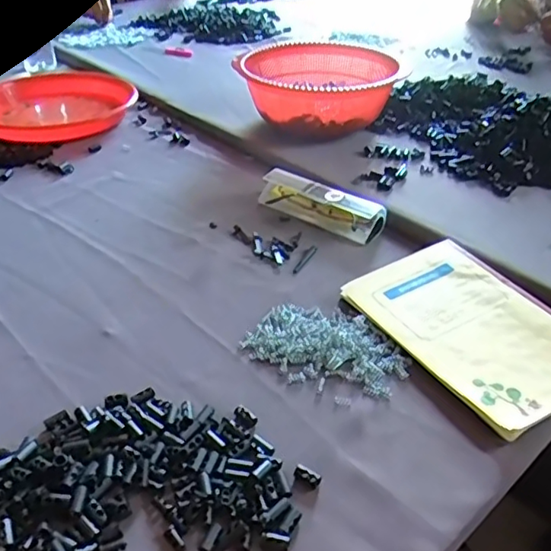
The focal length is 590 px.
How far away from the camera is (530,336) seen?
51.6 centimetres

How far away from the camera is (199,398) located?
1.531ft

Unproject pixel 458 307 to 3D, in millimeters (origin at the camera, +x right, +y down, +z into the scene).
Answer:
(170, 30, 545)

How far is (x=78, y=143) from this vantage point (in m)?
0.884

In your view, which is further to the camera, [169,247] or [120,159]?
[120,159]

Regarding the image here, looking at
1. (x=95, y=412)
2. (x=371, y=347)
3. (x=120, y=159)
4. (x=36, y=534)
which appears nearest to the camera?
(x=36, y=534)

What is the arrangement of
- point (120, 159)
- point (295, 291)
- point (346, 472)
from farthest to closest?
point (120, 159) → point (295, 291) → point (346, 472)

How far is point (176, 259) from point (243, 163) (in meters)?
0.245

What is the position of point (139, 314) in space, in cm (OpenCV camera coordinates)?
(-12.9, 3.7, 55.5)

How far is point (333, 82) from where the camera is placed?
3.236ft

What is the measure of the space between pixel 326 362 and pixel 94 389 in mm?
192

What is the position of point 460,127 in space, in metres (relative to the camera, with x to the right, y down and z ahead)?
(0.269, -0.215, 0.851)

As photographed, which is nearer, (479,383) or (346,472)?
(346,472)

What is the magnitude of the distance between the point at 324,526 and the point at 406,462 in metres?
0.077

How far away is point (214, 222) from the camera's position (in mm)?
696

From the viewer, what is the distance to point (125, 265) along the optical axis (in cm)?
62.0

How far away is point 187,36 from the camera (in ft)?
4.393

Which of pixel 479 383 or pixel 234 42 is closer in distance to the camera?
pixel 479 383

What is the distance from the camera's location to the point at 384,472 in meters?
0.410

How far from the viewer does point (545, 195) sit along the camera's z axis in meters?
0.714

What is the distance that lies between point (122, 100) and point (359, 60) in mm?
401

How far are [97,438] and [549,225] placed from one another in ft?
1.722

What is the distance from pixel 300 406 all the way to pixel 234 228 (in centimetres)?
27.8
